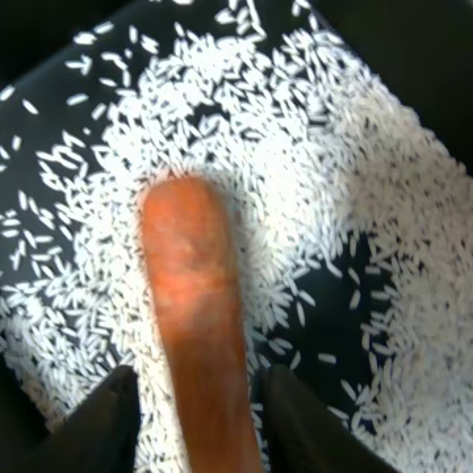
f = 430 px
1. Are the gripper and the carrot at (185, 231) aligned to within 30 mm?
Yes.
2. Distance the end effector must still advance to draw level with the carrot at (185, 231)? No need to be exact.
Something like 0.04 m.
